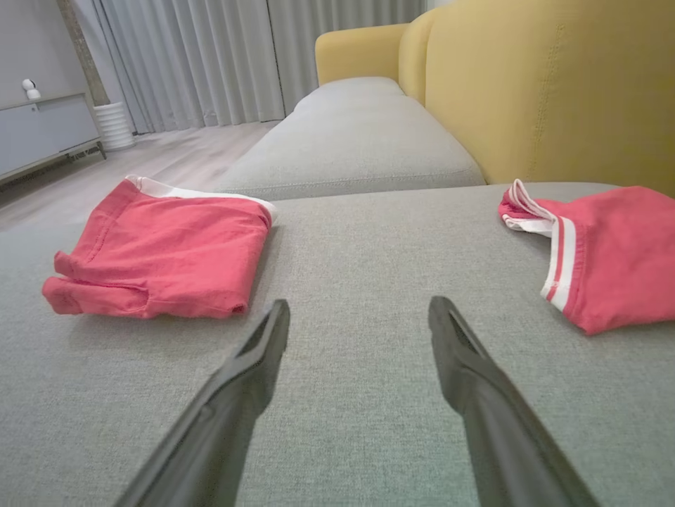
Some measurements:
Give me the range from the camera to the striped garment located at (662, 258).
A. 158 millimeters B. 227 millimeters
B. 227 millimeters
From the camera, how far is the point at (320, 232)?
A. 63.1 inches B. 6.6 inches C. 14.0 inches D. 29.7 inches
C. 14.0 inches
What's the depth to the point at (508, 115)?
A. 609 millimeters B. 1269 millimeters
A. 609 millimeters
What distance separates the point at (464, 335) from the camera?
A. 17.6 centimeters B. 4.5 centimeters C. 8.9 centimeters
C. 8.9 centimeters
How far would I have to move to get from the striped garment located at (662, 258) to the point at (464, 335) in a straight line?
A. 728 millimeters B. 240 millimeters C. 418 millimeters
B. 240 millimeters
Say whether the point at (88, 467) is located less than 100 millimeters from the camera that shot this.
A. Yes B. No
B. No
